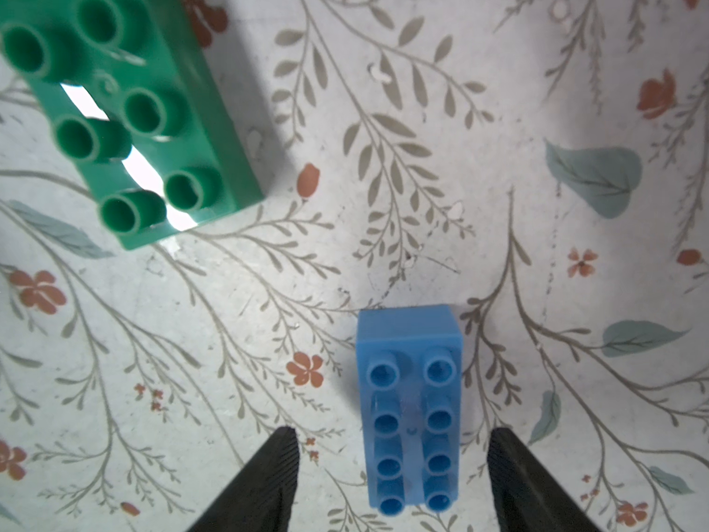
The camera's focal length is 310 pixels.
To pick up the light-blue brick at (408, 406), how wide is it across?
A) 2cm
B) 6cm
C) 3cm
-> C)
Compute the real length of the light-blue brick at (408, 406).
A) 17cm
B) 28cm
C) 10cm
D) 6cm
-> D)
Next, the distance between the tabletop at (578, 90) and the light-blue brick at (408, 406).
A) 5cm
B) 10cm
-> B)
